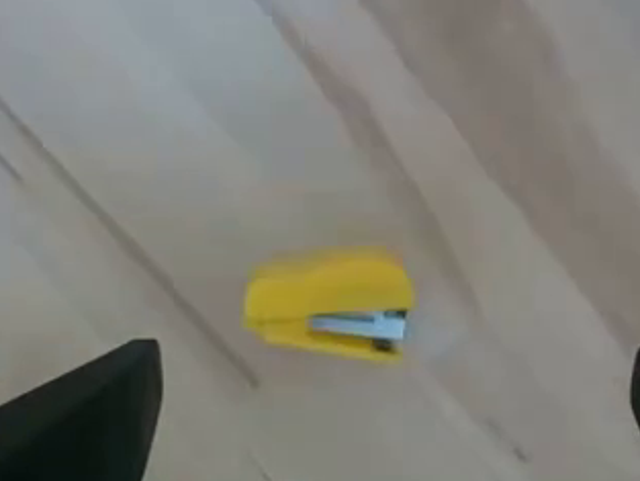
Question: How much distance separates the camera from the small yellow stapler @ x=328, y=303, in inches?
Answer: Approx. 5.9 in

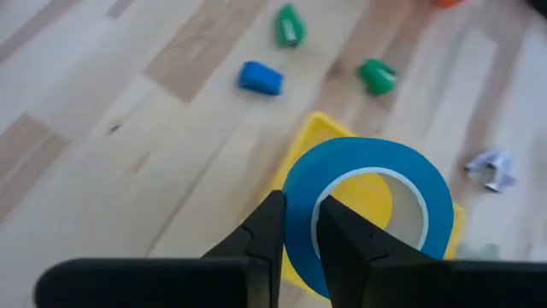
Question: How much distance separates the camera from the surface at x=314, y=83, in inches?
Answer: Approx. 10.8 in

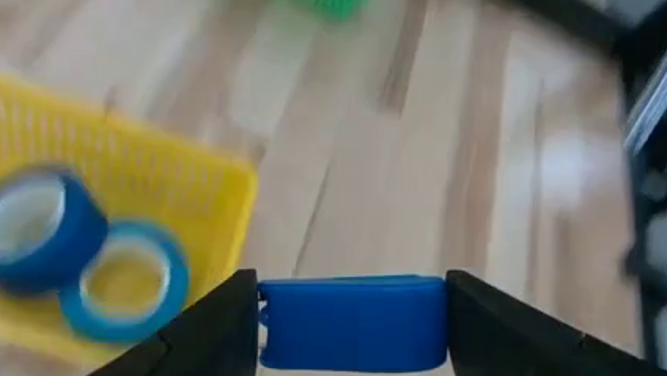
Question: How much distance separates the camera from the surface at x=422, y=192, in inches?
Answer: Approx. 14.9 in

